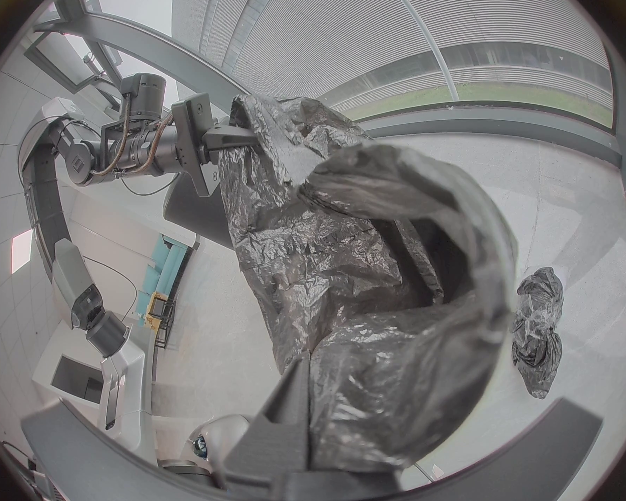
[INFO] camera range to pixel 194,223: 399 mm.
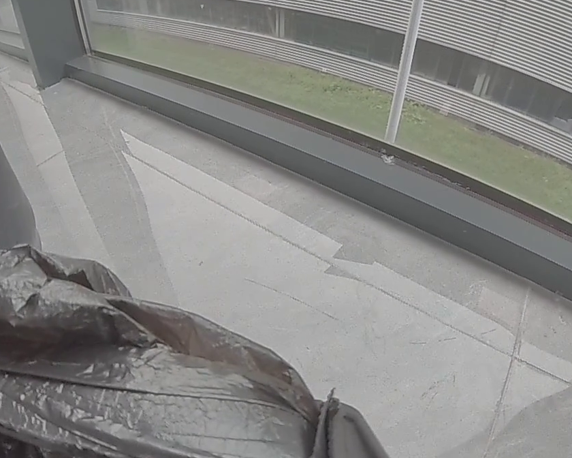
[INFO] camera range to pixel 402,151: 494 mm.
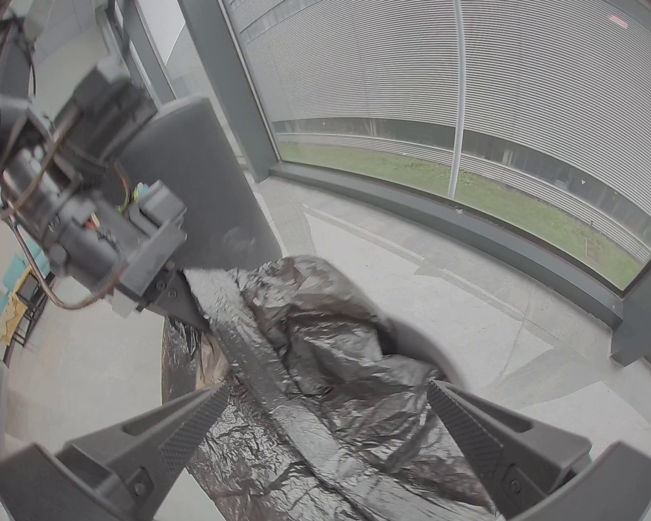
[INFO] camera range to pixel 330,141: 714 mm.
